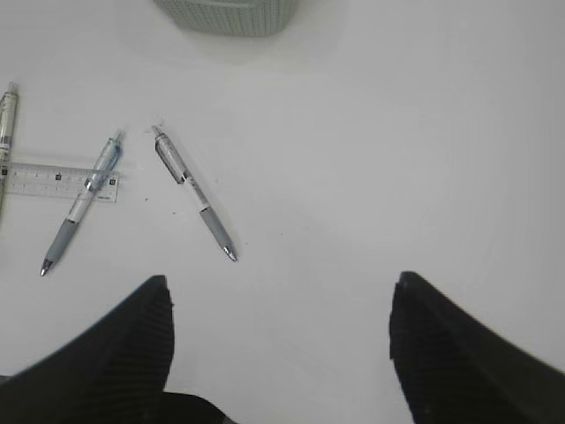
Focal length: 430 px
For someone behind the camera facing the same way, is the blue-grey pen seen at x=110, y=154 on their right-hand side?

no

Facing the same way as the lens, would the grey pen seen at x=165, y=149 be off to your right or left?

left

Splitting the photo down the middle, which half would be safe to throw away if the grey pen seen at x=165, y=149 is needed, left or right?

right

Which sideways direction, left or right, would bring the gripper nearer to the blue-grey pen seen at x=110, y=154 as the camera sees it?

left

